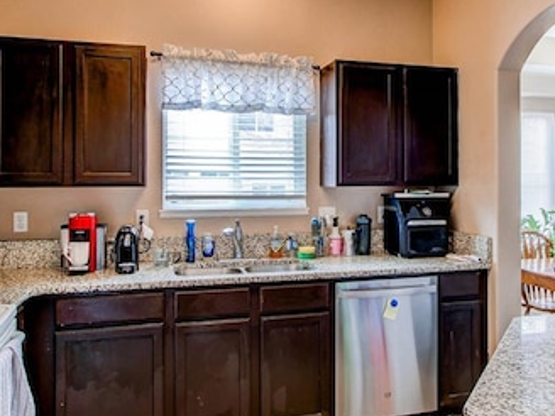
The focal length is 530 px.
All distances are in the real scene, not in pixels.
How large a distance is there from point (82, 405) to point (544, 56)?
204 inches

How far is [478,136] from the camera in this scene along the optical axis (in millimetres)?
3267

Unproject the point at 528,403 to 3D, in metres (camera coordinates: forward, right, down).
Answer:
(1.24, 0.60, 0.46)

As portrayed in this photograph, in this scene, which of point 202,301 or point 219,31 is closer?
point 202,301

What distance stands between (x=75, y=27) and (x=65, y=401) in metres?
2.07

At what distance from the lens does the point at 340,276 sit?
9.68 feet

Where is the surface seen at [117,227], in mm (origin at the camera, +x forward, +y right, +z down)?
(3282, -949, 108)

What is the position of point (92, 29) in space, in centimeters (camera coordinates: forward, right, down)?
(322, -110, -108)

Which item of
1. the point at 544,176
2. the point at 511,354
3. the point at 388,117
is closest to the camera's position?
the point at 511,354

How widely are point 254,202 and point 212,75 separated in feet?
2.78

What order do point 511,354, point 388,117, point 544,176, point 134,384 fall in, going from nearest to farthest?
1. point 511,354
2. point 134,384
3. point 388,117
4. point 544,176

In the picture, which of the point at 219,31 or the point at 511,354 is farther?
the point at 219,31

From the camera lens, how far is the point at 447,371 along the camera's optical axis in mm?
3144

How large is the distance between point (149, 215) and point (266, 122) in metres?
0.94

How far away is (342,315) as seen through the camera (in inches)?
117

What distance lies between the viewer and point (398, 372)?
3.06 metres

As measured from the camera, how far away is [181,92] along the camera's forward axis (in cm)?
319

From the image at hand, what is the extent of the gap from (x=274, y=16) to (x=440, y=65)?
122cm

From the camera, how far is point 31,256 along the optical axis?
3.13m

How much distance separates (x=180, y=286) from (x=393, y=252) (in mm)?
1444

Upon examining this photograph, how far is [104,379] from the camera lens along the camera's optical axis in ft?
8.97

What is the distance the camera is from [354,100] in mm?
3271
